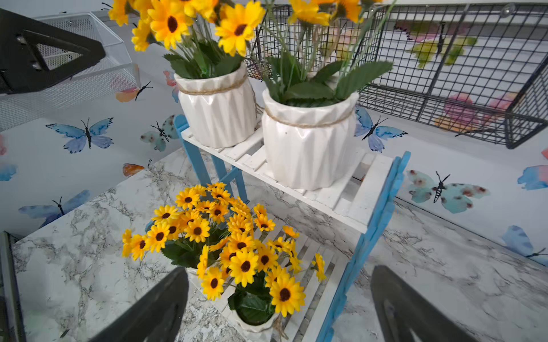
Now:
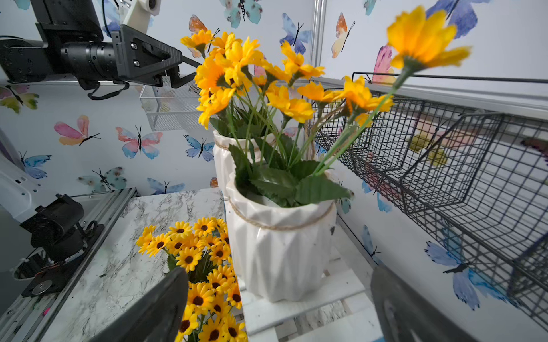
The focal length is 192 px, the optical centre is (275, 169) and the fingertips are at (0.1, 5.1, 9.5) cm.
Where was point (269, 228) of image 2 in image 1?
[313, 127]
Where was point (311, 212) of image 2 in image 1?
[345, 108]
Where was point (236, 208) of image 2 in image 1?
[279, 118]
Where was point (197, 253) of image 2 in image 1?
[201, 221]
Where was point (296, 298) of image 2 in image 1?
[329, 185]
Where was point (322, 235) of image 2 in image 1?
[350, 129]
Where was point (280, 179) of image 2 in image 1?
[311, 87]
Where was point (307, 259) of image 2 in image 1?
[341, 150]
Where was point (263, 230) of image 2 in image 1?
[308, 129]
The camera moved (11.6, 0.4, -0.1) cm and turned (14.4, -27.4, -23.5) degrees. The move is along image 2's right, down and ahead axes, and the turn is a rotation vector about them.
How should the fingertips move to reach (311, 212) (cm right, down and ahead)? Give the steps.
Match in image 1: (345, 108)
Lens distortion: small
Corrected for the turn = (345, 108) rotated by (-14.4, 27.4, 23.5) degrees = (494, 212)
Disparity in x = 494 − 311 = 183 px
Pixels from centre = 494 − 275 = 219 px
Depth = (focal length × move right − pixels from centre × move ahead) / disparity = (192 × 11.6 − 219 × (-0.1)) / 183 = (2227.2 − (-21.9)) / 183 = 2249.1 / 183 = 12.3 cm
Right of the camera ≈ 2.3 cm
Down from the camera ≈ 2.5 cm
Offset = (right, down, depth) − fingertips = (2.3, 2.5, 12.3) − (0.1, 5.1, 9.5) = (2.2, -2.6, 2.8) cm
Between the fingers? no
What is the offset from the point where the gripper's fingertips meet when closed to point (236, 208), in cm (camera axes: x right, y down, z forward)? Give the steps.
Match in image 1: (279, 118)
Lens distortion: small
Corrected for the turn = (279, 118) rotated by (-14.4, 27.4, 23.5) degrees = (389, 190)
Disparity in x = 389 − 236 = 153 px
Pixels from centre = 389 − 275 = 114 px
Depth = (focal length × move right − pixels from centre × move ahead) / disparity = (192 × 11.6 − 114 × (-0.1)) / 153 = (2227.2 − (-11.4)) / 153 = 2238.6 / 153 = 14.6 cm
Right of the camera ≈ -2.9 cm
Down from the camera ≈ 2.7 cm
Offset = (right, down, depth) − fingertips = (-2.9, 2.7, 14.6) − (0.1, 5.1, 9.5) = (-3.0, -2.4, 5.1) cm
Between the fingers? no
